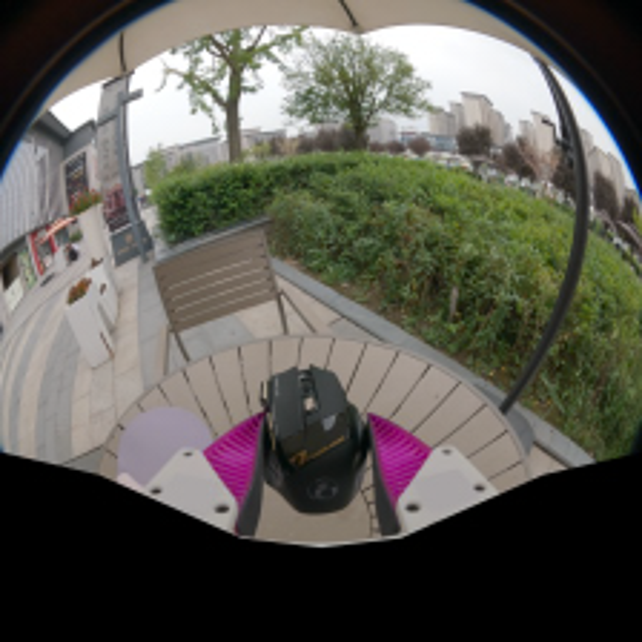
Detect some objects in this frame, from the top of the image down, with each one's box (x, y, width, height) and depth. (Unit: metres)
brown slatted chair: [155, 226, 175, 149]; 0.945 m
light purple round object: [118, 407, 97, 77]; 0.346 m

